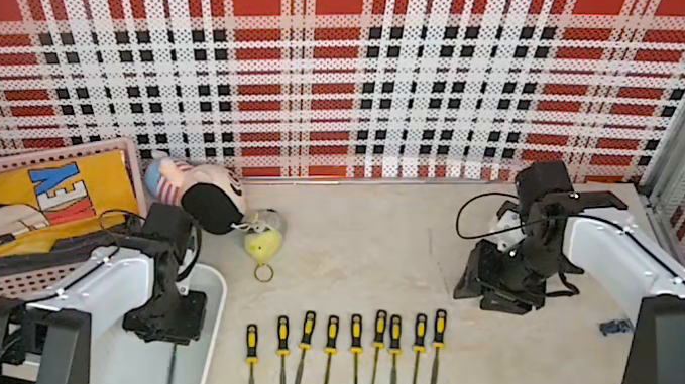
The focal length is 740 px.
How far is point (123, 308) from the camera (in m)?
0.728
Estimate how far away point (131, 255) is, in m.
0.766
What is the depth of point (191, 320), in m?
0.956
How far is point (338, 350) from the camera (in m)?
1.043
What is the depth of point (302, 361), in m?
1.025
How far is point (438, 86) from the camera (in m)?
1.152
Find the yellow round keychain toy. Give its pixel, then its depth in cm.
(263, 247), 110.7 cm
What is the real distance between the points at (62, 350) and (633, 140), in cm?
102.2
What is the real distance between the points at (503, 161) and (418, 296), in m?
0.333
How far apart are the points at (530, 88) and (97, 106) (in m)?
0.680
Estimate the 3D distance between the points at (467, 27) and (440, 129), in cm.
19.7
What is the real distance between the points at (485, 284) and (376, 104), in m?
0.392
